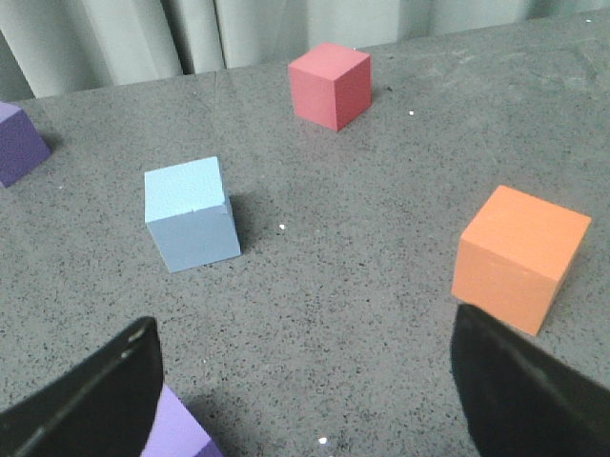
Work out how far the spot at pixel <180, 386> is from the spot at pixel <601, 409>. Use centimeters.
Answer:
28.6 cm
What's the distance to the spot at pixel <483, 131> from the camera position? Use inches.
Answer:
18.4 in
